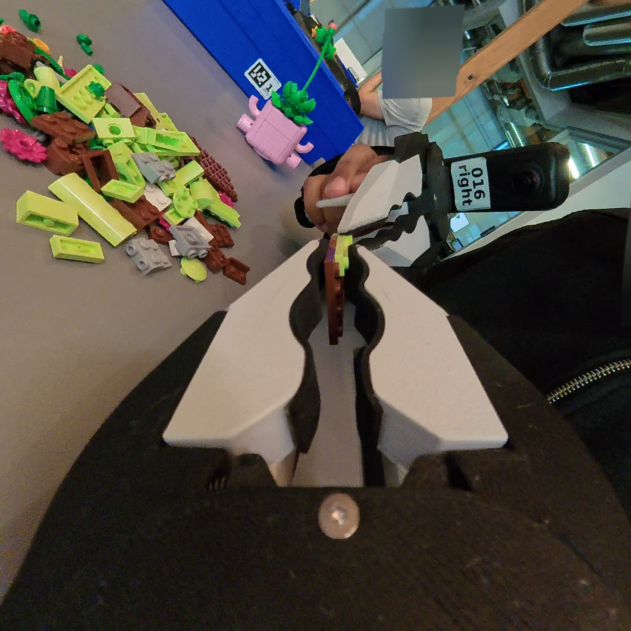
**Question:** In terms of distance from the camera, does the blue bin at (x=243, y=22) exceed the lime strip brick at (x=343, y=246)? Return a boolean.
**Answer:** True

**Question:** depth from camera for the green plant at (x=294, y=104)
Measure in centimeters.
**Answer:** Looks like 33.1cm.

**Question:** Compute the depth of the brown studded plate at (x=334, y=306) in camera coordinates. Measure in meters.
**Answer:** That's 0.128m.

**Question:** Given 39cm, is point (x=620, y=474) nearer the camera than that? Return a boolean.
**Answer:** True

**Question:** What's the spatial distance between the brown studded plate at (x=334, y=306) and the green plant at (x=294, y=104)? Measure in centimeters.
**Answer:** Close to 29.4cm.

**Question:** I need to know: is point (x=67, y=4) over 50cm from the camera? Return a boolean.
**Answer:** False

